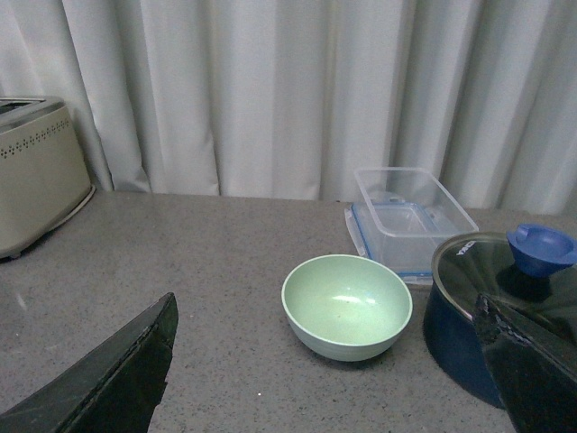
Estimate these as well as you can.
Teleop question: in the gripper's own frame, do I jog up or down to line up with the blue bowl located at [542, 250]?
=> Down
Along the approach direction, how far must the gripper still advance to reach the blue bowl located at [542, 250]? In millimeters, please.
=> 188 millimeters
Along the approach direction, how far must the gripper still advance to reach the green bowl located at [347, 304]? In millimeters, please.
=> 247 millimeters
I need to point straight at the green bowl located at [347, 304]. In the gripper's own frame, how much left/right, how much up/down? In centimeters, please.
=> 6.1 centimeters right and 23.2 centimeters down
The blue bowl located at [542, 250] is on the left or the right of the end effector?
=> Right
